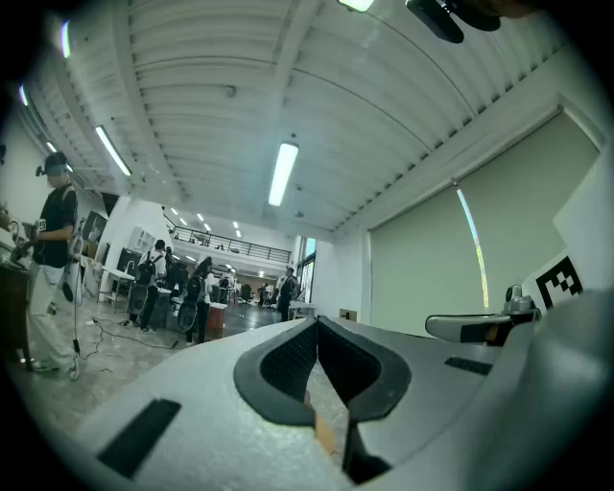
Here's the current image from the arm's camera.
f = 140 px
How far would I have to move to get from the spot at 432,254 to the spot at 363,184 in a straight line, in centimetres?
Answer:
My estimate is 141.5 cm.
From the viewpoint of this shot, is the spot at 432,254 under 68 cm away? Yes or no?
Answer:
No.
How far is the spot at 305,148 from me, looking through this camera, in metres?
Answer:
1.615 m, roughly.
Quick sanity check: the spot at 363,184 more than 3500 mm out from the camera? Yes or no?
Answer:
No.
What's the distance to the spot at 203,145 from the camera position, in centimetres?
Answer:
Its depth is about 149.9 cm.
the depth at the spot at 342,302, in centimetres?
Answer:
278.0 cm.
